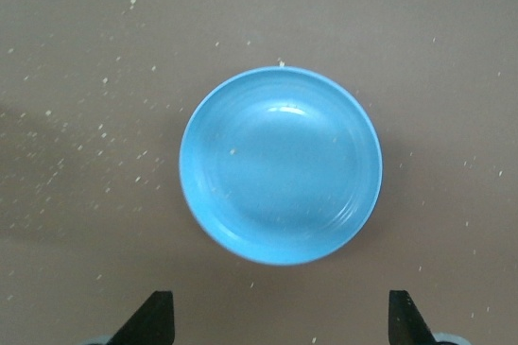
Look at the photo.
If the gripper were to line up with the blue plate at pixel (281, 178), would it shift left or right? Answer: left
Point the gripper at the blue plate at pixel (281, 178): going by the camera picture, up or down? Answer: up
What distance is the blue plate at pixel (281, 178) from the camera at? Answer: about 15 inches
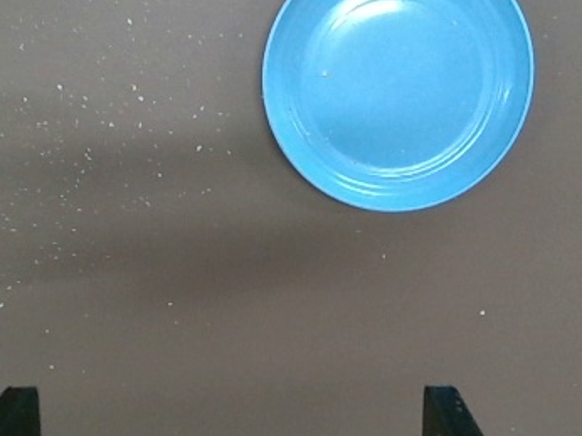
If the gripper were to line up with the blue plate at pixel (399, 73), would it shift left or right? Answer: right
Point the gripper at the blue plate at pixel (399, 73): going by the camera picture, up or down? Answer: up
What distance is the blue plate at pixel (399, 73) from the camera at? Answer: about 19 inches
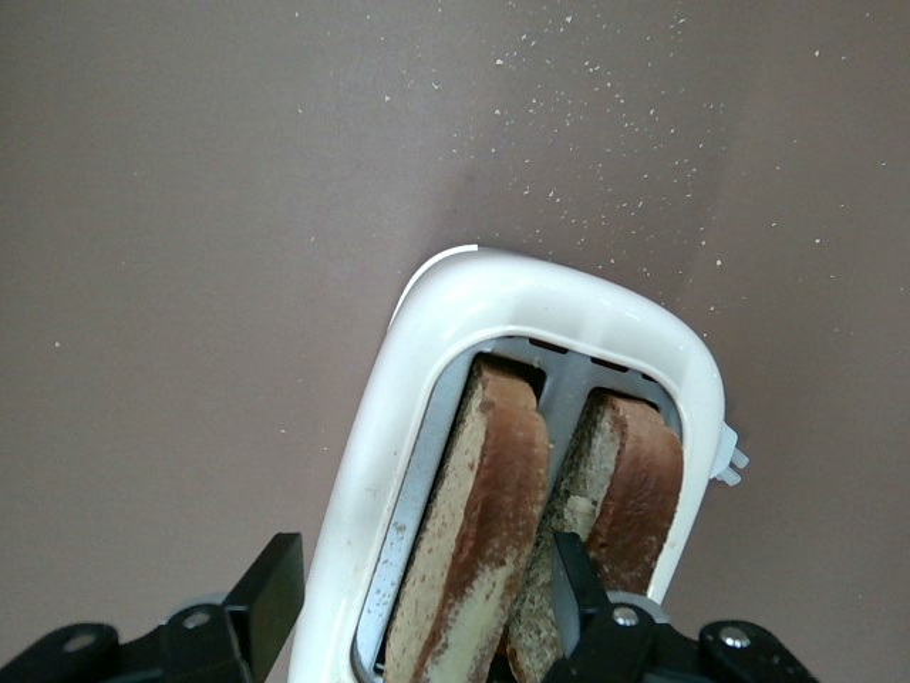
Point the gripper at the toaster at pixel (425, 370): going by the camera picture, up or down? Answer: up
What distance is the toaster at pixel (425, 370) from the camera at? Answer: about 7 inches
